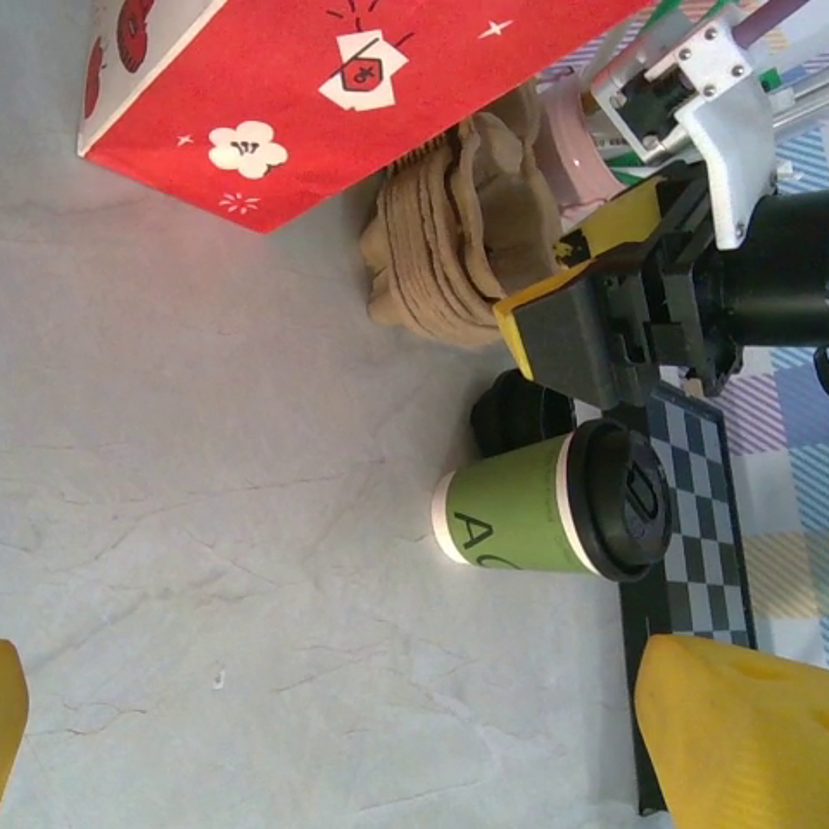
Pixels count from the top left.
- How far apart are the fingertips and the bag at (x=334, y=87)? Reply in plain English.
- The Euclidean distance from the gripper fingertips to the bag is 9.6 in.
- How far forward of the tool tip is the cup, along the tool axis? Reply in plain English.
- The remaining forward travel before the fingers are even with the cup is 9.1 in.
- Need the left-right offset of the cup wrt the fingertips. Reply in plain English.
- Seen from the wrist camera, the cup is offset from the fingertips by 4.5 in right.
